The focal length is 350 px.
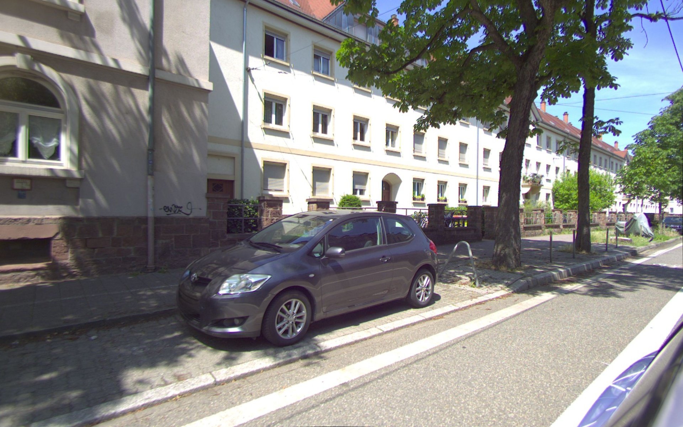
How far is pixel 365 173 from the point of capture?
20187mm

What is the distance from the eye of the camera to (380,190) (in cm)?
2067

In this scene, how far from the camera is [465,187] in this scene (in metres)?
27.1

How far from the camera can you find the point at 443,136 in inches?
980

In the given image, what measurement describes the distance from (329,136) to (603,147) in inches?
1902

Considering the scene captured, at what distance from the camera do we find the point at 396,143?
21861 mm

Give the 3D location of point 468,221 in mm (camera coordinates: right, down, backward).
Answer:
(6123, 523, -16421)

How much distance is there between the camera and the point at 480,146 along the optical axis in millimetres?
28098

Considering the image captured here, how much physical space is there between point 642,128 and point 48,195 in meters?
32.7

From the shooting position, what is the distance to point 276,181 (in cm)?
1645

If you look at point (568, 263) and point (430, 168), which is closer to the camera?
point (568, 263)

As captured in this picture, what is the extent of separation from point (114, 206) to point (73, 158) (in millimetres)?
1075

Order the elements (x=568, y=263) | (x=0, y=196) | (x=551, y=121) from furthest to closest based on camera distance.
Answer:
(x=551, y=121) > (x=568, y=263) > (x=0, y=196)

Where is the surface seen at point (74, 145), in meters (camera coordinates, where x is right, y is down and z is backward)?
(-4.91, -1.14, -6.60)

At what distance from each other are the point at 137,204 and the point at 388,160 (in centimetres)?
1582

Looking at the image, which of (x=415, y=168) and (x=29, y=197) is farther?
(x=415, y=168)

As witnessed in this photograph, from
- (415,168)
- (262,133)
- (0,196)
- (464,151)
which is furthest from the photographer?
(464,151)

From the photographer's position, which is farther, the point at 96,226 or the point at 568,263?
the point at 568,263

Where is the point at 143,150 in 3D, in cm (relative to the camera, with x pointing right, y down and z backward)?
(-404, -119, -738)

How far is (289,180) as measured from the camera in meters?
16.7

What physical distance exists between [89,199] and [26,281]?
1.67 meters

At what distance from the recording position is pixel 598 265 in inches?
427

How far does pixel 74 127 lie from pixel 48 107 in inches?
20.8
